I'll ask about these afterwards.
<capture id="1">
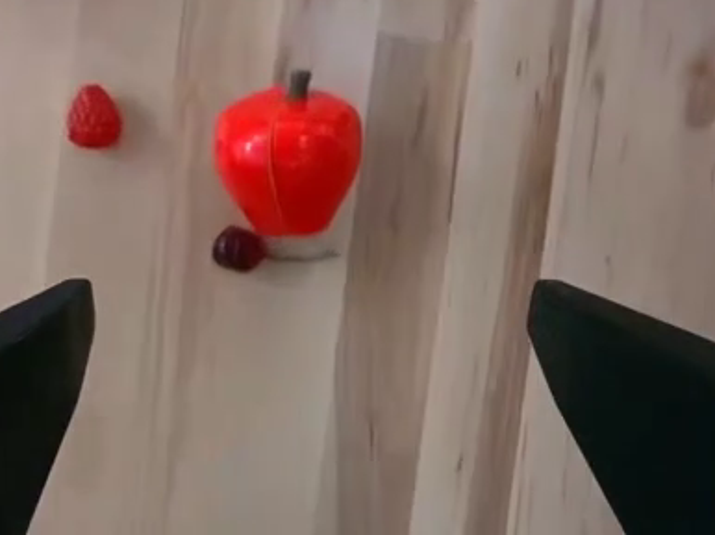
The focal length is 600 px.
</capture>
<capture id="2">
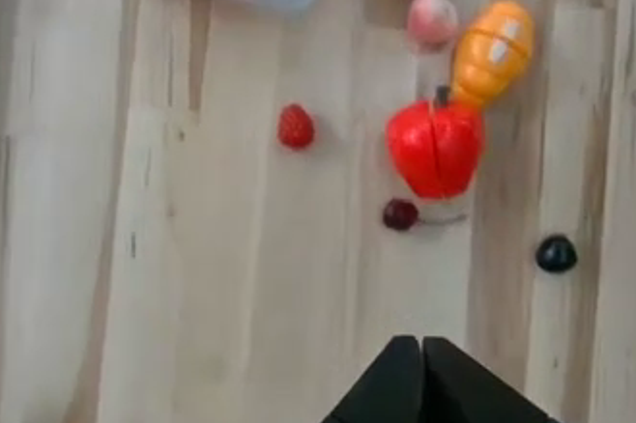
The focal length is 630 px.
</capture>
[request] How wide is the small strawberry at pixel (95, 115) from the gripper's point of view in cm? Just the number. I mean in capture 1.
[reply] 2.2
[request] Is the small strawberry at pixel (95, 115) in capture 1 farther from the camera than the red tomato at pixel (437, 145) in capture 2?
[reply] no
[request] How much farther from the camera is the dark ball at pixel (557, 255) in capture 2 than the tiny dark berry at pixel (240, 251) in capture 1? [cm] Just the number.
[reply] 13.6
